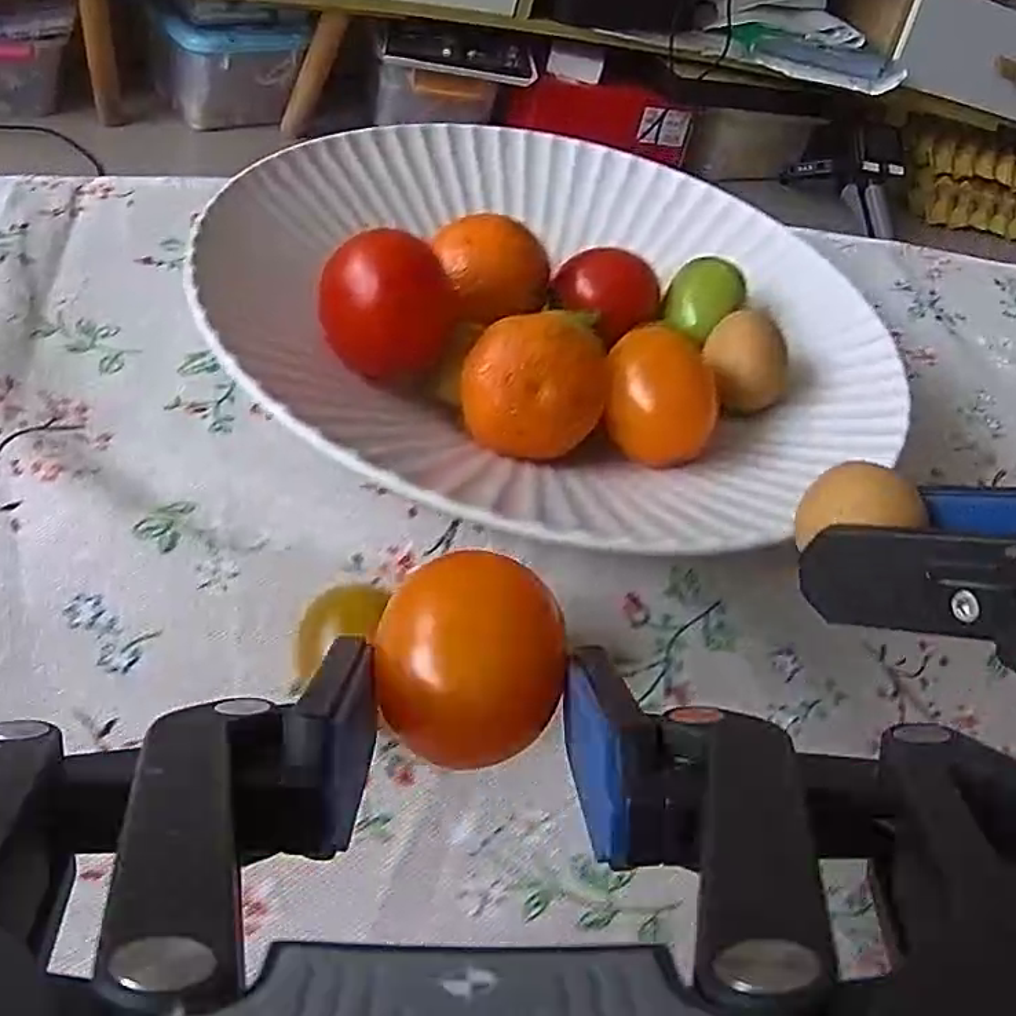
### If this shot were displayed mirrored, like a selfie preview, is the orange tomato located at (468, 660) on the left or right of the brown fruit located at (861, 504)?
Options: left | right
right

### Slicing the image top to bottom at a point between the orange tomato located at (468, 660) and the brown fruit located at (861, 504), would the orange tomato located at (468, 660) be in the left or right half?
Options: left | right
left

